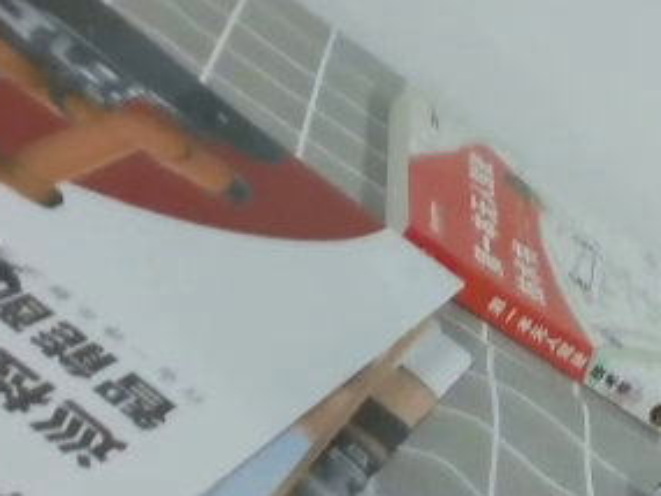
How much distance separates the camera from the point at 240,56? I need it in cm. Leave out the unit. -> 64.2
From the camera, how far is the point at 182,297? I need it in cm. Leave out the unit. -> 40.2
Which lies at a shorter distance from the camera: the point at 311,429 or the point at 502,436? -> point at 311,429
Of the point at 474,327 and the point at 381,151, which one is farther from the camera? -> point at 381,151
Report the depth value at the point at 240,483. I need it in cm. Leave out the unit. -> 34.3
